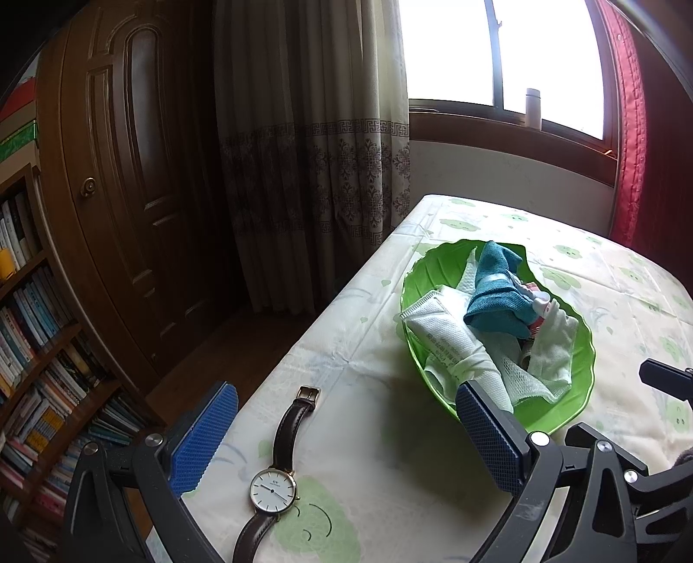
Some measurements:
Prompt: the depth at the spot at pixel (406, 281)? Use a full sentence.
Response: The spot at pixel (406, 281) lies at roughly 21.5 centimetres from the camera.

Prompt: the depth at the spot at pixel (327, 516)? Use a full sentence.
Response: The spot at pixel (327, 516) lies at roughly 12.1 centimetres from the camera.

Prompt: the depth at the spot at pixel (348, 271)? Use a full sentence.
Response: The spot at pixel (348, 271) lies at roughly 110.6 centimetres from the camera.

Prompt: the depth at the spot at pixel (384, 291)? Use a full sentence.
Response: The spot at pixel (384, 291) lies at roughly 28.3 centimetres from the camera.

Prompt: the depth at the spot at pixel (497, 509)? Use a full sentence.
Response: The spot at pixel (497, 509) lies at roughly 10.9 centimetres from the camera.

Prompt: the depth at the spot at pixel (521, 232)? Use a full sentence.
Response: The spot at pixel (521, 232) lies at roughly 38.9 centimetres from the camera.

